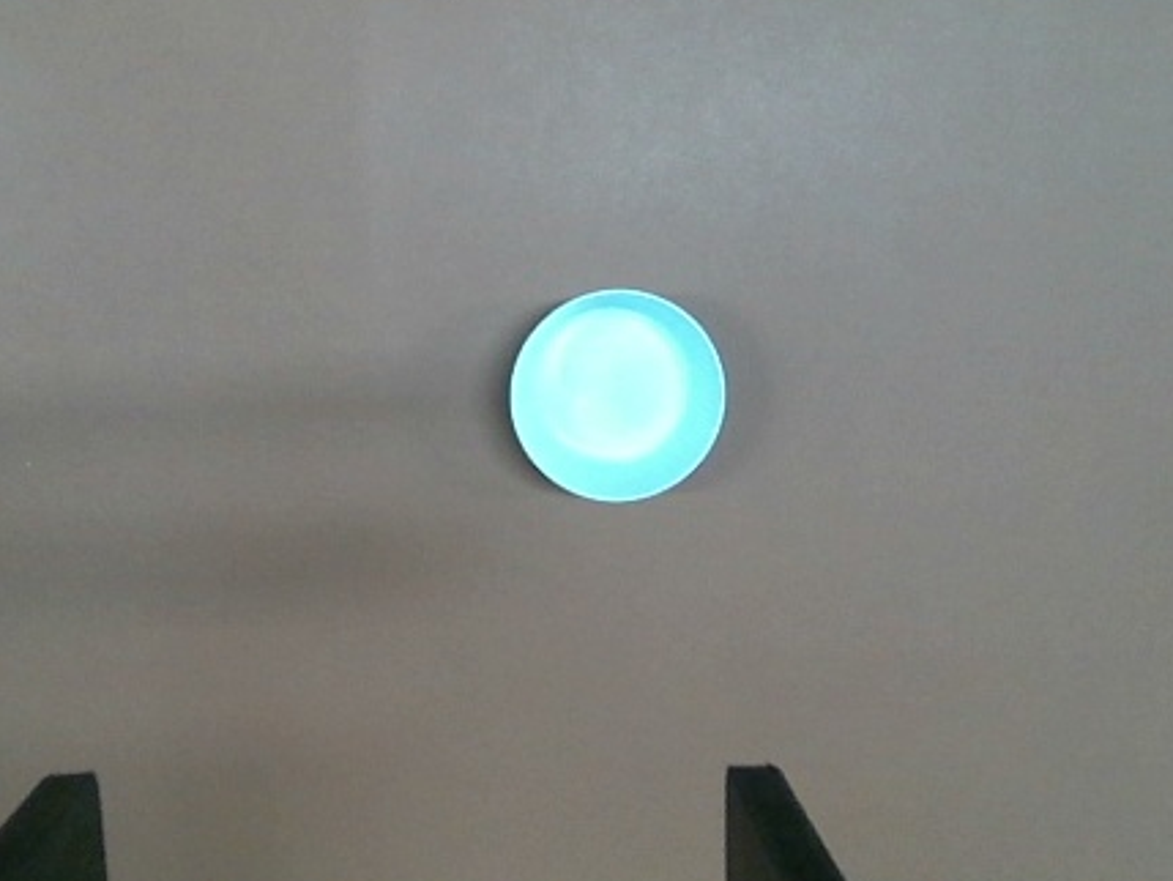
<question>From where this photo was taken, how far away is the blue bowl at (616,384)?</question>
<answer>~0.626 metres</answer>
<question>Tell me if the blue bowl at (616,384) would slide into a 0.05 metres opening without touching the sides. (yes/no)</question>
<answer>No</answer>
